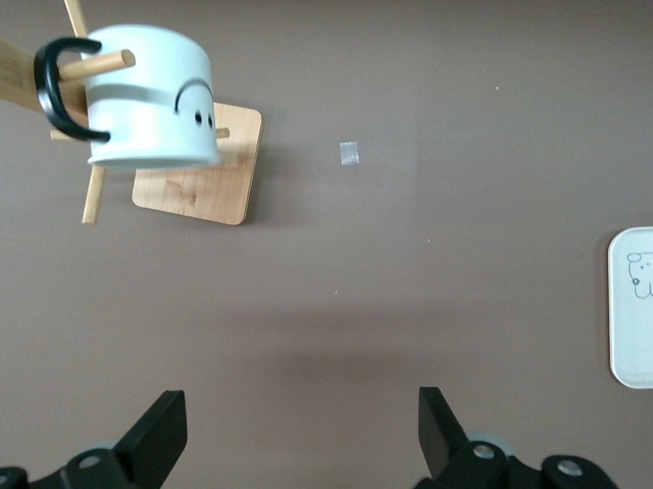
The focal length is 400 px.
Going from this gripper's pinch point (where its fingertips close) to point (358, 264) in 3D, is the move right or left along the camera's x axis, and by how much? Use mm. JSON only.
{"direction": "right", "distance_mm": 50}

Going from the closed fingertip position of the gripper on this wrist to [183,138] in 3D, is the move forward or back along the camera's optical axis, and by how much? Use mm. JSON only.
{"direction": "forward", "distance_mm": 124}

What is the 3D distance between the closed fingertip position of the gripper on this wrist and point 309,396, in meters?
0.422

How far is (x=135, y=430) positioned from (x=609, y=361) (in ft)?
2.031

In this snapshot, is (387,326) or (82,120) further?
(387,326)

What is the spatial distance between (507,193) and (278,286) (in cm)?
33.9

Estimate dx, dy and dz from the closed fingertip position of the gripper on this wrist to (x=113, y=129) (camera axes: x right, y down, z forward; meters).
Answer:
(-0.138, -0.144, 0.105)

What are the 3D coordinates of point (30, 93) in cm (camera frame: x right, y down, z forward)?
(-18.5, -9.6, 24.3)

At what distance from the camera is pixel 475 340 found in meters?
0.546

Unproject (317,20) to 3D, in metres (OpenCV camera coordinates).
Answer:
(-0.016, -0.310, 0.534)

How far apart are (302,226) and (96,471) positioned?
458mm

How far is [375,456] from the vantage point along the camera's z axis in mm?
559

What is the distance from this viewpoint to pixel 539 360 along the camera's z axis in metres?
0.543

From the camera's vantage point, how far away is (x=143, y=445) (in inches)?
4.54

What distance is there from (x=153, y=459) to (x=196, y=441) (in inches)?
20.26

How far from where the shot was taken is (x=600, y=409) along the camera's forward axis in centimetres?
54.3

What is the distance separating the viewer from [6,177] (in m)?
0.563

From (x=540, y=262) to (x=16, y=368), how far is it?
0.764 m

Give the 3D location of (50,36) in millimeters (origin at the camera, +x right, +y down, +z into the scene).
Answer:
(-391, -298, 550)

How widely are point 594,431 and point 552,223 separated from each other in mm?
296

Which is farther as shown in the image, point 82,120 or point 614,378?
point 614,378

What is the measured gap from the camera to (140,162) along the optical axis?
12.04 inches

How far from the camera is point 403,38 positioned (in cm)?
53.0

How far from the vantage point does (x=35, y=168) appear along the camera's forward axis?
560mm
